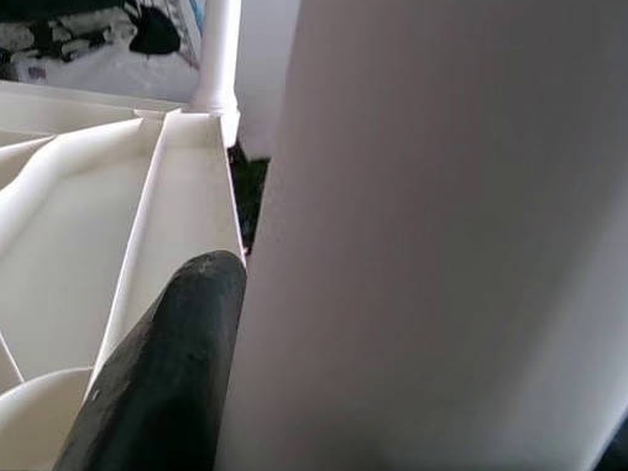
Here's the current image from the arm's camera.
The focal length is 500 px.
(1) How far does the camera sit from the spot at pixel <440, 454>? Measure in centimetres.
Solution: Looks like 6.5 cm.
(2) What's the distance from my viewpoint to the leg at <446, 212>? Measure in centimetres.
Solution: Maybe 5.4 cm.
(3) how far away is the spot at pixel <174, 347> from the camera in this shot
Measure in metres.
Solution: Estimated at 0.064 m.
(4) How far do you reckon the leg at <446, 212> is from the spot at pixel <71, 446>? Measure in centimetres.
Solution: 5.2 cm
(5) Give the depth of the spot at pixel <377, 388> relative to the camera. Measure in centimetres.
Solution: Depth: 6.1 cm.
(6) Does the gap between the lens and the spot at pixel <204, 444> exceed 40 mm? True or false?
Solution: true
